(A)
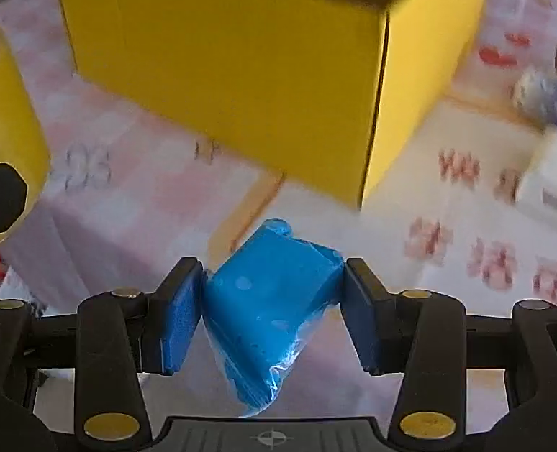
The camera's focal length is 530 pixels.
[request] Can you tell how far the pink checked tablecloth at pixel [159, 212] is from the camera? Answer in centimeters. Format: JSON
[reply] {"estimate_cm": 28.5}
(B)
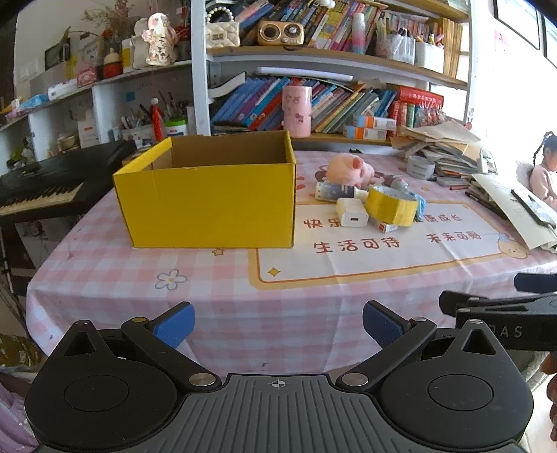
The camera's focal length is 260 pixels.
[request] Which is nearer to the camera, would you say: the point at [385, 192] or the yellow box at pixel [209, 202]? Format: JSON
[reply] {"estimate": "yellow box at pixel [209, 202]"}
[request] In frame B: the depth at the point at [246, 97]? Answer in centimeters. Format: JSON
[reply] {"estimate_cm": 73.1}
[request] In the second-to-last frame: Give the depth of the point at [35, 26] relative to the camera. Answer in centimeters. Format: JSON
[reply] {"estimate_cm": 42.0}
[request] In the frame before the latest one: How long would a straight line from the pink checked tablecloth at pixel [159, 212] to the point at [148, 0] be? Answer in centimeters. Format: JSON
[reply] {"estimate_cm": 11.6}
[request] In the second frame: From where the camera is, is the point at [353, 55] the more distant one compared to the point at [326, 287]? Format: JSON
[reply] {"estimate": true}
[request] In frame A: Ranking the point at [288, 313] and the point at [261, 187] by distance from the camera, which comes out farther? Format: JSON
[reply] {"estimate": "point at [261, 187]"}
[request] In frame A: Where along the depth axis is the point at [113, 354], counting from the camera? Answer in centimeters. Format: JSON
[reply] {"estimate_cm": 7.5}
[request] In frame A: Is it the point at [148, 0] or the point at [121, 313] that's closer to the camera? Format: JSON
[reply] {"estimate": "point at [121, 313]"}
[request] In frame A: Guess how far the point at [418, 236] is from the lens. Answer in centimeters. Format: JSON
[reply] {"estimate_cm": 27.8}
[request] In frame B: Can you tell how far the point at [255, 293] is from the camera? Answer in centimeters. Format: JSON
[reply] {"estimate_cm": 27.9}
